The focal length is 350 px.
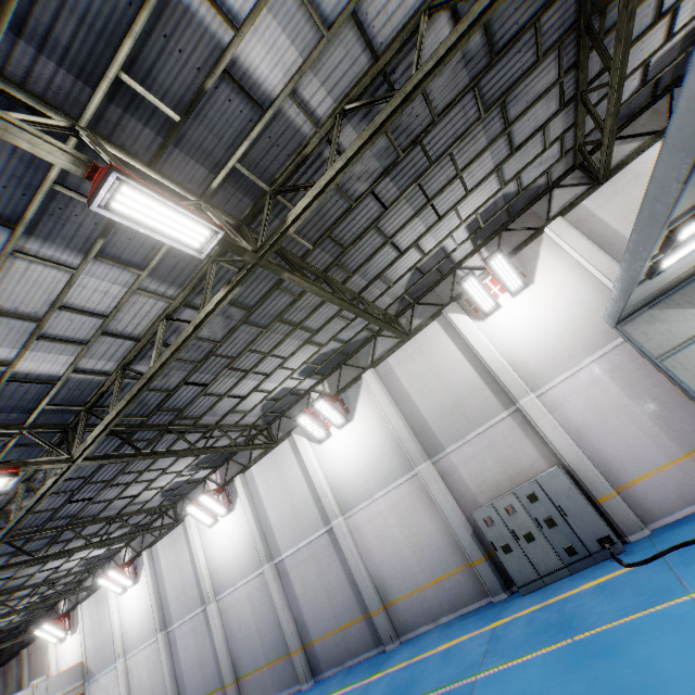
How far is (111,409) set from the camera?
335 inches

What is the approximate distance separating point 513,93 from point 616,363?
289 inches

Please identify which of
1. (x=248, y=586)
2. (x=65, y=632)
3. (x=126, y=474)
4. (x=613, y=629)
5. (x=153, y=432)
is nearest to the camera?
(x=613, y=629)

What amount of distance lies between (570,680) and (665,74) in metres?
14.4

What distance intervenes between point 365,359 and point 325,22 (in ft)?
33.5

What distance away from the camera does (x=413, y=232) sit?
32.8 feet

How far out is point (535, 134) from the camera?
903cm

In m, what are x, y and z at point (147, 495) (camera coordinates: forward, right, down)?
(15.96, -9.20, 6.81)

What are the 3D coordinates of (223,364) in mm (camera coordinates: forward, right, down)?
(10703, -3830, 518)

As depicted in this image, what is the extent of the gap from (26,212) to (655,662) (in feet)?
35.8

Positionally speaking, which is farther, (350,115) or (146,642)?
(146,642)

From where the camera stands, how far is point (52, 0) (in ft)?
12.7

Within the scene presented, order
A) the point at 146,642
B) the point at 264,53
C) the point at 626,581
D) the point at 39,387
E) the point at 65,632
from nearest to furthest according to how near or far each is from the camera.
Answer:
the point at 264,53
the point at 626,581
the point at 39,387
the point at 146,642
the point at 65,632

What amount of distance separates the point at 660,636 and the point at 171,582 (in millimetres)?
19646

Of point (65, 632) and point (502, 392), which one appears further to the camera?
point (65, 632)

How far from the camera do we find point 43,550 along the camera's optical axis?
15359 millimetres

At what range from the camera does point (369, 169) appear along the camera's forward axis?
7.59 m

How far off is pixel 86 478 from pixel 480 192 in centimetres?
1588

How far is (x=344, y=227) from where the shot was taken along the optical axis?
28.2 feet

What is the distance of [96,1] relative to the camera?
13.1 feet

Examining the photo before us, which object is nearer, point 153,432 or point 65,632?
point 153,432

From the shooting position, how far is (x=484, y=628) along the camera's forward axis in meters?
8.64

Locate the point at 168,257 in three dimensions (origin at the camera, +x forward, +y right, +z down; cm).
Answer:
(700, -360, -181)
